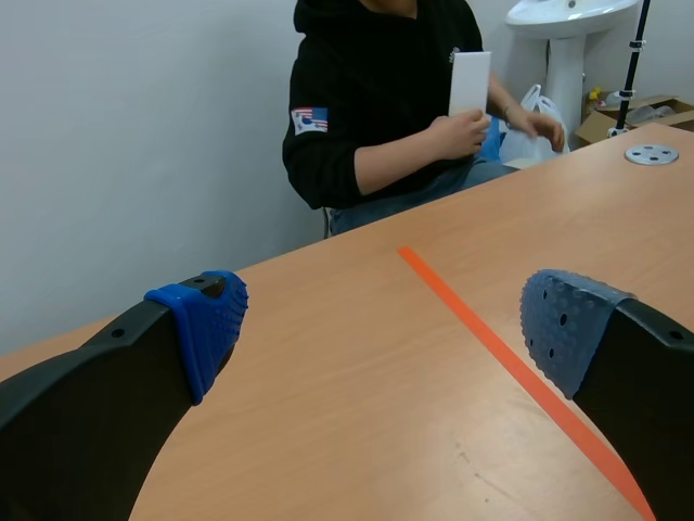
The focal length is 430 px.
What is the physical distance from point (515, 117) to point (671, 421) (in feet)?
3.471

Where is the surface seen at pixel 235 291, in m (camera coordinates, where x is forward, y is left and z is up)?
(0.119, 0.032, -0.006)

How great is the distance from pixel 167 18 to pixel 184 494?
81.6 cm

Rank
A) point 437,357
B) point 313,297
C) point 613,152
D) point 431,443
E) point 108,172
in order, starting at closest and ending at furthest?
point 431,443 < point 437,357 < point 313,297 < point 613,152 < point 108,172

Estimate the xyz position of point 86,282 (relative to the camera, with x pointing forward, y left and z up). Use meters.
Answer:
(0.829, 0.519, -0.028)

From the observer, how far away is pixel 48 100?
70.3cm

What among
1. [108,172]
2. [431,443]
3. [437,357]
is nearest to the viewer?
[431,443]

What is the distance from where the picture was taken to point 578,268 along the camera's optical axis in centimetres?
51.7

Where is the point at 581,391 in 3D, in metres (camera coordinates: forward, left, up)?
(0.099, -0.054, -0.029)

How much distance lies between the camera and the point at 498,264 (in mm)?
549

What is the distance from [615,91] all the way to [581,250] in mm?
2108

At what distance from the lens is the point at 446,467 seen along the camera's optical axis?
35.2cm

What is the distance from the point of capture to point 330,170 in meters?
0.804

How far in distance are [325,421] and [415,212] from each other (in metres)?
0.392

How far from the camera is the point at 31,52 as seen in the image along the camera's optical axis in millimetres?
672

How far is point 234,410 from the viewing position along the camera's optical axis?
1.430 ft

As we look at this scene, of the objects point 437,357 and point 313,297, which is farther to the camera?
point 313,297

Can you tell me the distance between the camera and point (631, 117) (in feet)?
6.134

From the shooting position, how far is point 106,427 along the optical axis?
7.4cm

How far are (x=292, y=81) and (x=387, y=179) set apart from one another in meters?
0.285

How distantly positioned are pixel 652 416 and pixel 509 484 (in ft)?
0.980

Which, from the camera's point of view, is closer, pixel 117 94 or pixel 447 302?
pixel 447 302

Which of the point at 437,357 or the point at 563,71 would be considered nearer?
the point at 437,357
